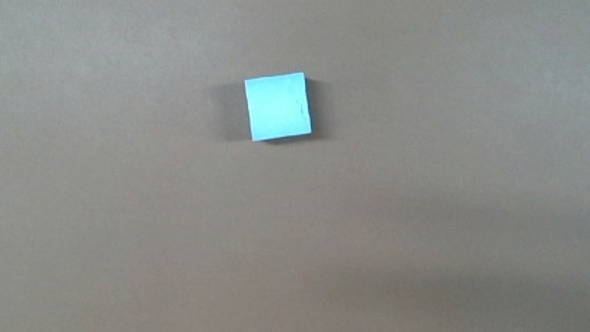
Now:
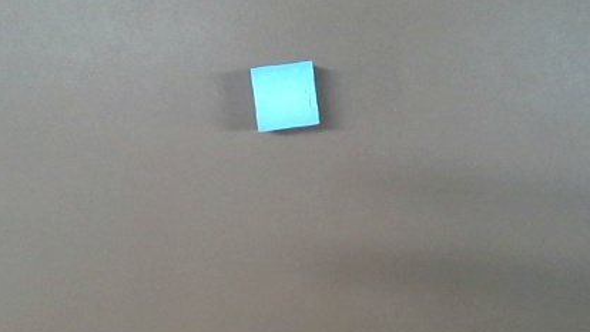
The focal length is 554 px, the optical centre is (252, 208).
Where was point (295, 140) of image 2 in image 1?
[288, 149]
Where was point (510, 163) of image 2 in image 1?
[498, 170]
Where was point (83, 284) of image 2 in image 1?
[83, 292]
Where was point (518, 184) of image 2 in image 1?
[505, 191]
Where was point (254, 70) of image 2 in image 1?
[248, 82]
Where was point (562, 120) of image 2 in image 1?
[546, 128]
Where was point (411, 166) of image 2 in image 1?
[401, 173]
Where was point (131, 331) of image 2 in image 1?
out of view
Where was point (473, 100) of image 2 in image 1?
[460, 109]
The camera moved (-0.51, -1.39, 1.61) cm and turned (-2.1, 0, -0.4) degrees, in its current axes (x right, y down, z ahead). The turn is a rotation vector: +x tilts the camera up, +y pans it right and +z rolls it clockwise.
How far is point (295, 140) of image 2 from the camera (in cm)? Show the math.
Match in image 1: (288, 149)
Lens distortion: small
With the camera's turn undone = (288, 149) rotated by (2.1, 0, 0.4) degrees = (289, 129)
Parallax in y = 129 - 140 = -11 px
Pixels from centre = 129 - 208 = -79 px
Depth = (focal length × move down - pixels from centre × move ahead) / parallax = (554 × (-1.39) - (-79) × 1.61) / (-11) = (-770.06 - (-127.19)) / (-11) = -642.87 / (-11) = 58.4 cm
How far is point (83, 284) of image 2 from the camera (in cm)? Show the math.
Match in image 1: (83, 292)
Lens distortion: small
With the camera's turn undone = (83, 292) rotated by (2.1, 0, 0.4) degrees = (83, 270)
Parallax in y = 270 - 284 = -14 px
Pixels from centre = 270 - 208 = 62 px
Depth = (focal length × move down - pixels from centre × move ahead) / parallax = (554 × (-1.39) - 62 × 1.61) / (-14) = (-770.06 - 99.82) / (-14) = -869.88 / (-14) = 62.1 cm
